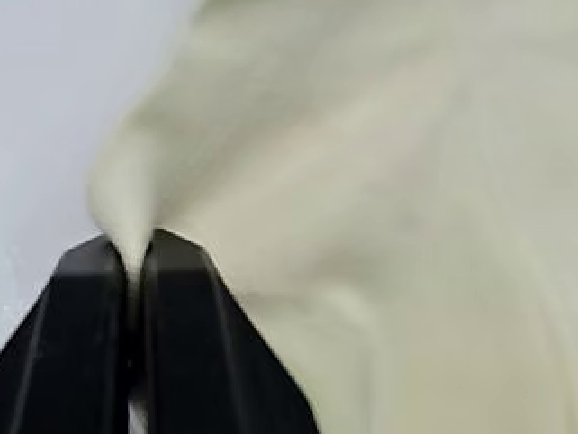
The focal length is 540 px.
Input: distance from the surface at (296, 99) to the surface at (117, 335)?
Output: about 6.9 centimeters
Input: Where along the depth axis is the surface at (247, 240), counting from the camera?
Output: about 10.3 centimeters
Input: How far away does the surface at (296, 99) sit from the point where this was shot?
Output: about 11.6 centimeters
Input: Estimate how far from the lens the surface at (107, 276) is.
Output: about 7.1 centimeters
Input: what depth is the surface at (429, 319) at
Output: about 11.6 centimeters
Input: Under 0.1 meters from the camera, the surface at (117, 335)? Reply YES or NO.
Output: YES
